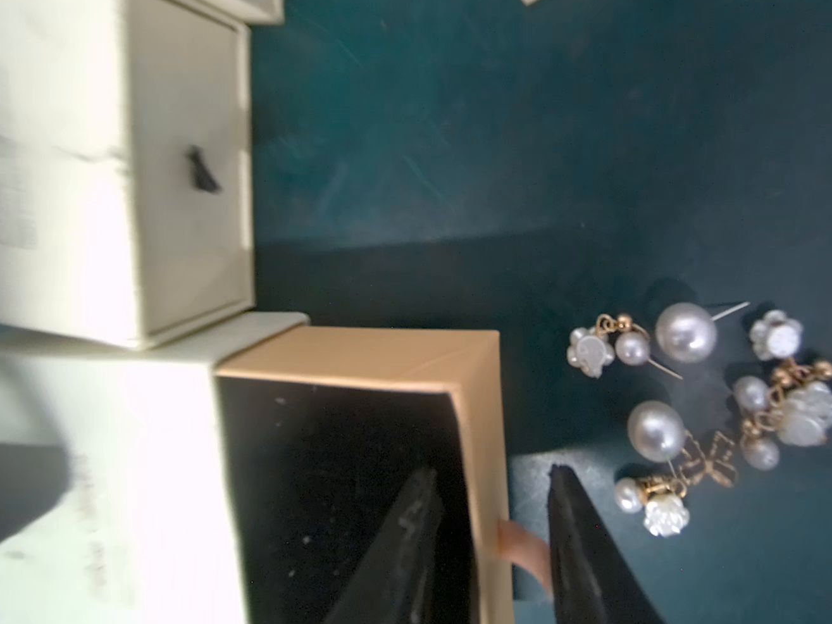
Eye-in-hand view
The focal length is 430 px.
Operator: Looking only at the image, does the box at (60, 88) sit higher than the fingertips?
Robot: Yes.
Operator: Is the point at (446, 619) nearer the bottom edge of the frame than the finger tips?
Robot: Yes.
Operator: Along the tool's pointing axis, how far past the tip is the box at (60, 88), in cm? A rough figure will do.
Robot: Approx. 4 cm.
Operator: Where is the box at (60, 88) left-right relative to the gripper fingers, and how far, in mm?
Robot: Left 95 mm.
